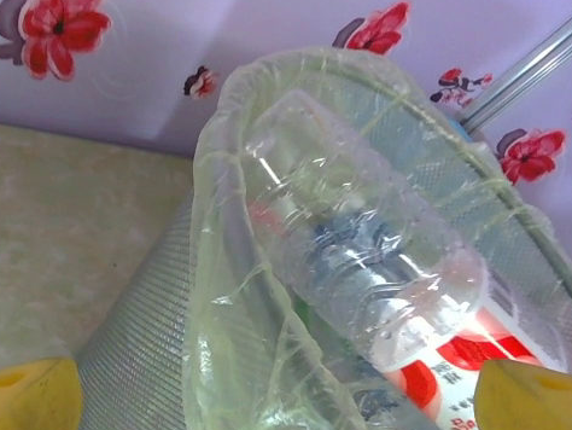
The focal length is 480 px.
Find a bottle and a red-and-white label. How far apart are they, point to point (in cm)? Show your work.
Bottle: at (438, 332), depth ≈ 18.0 cm
Red-and-white label: at (438, 379), depth ≈ 18.5 cm
Offset across the image ≈ 2.0 cm
Depth offset = 18.5 - 18.0 = 0.5 cm
Total distance = √(offset across the image² + depth offset²) = √(2.0² + 0.5²) = 2.1 cm
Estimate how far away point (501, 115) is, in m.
0.734
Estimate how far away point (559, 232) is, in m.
0.660
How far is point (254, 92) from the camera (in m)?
0.196
